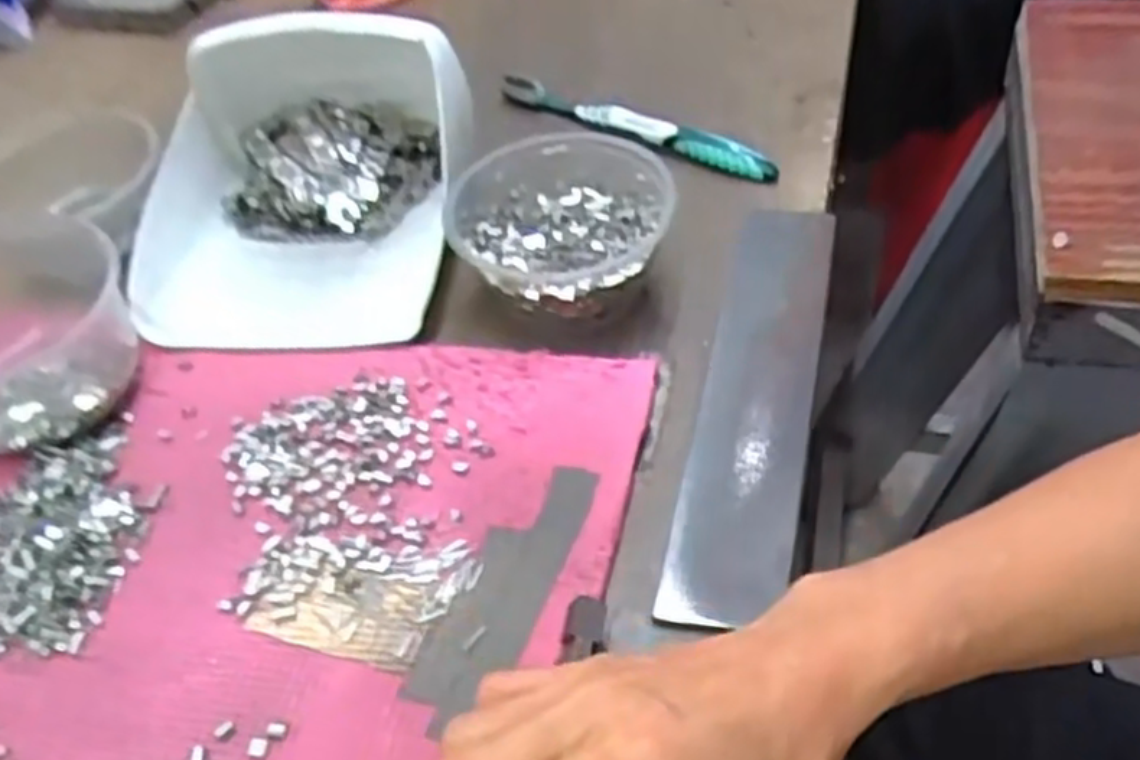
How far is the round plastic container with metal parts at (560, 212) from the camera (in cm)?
49.0
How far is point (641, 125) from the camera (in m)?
0.576
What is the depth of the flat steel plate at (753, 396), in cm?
45.3
